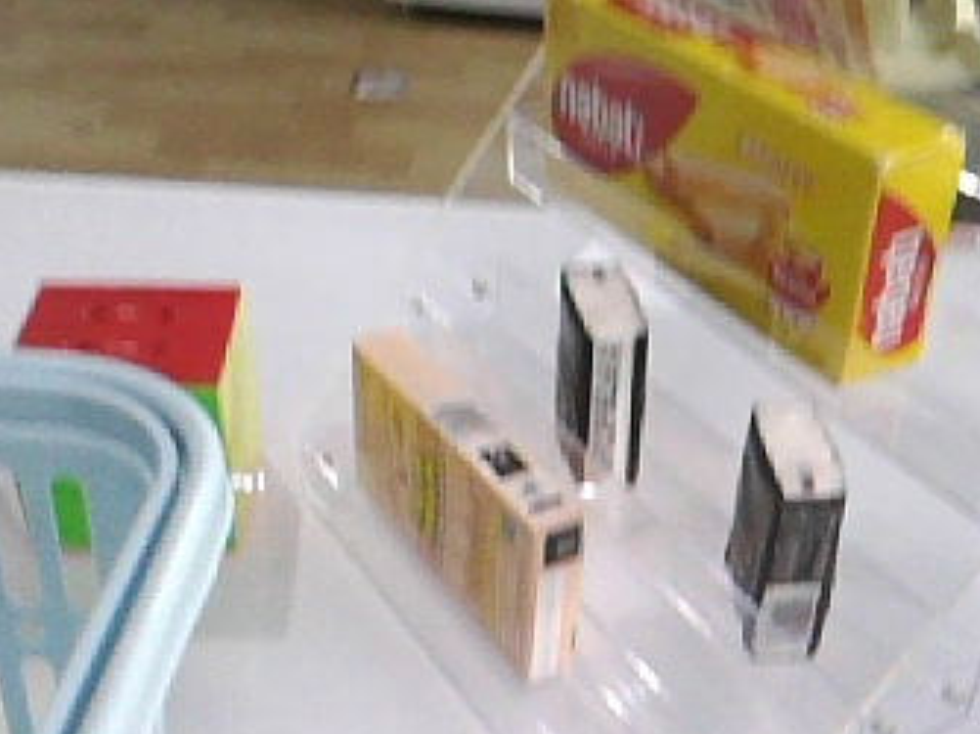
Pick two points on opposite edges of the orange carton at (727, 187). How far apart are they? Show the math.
Physical size ≈ 8.8 cm
Edge pixels: (684, 271), (798, 52)
Size in pixels = √((798 - 684)² + (271 - 52)²) = 247 px
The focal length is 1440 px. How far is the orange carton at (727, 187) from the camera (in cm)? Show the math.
Distance from the camera = focal length · physical size / size in pixels = 1440 · 8.8 / 247 = 51.3 cm
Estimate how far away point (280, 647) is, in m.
0.593
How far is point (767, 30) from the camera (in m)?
0.524
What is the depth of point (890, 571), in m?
0.652
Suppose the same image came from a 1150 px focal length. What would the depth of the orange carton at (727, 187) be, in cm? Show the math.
Distance from the camera = focal length · physical size / size in pixels = 1150 · 8.8 / 247 = 41.0 cm
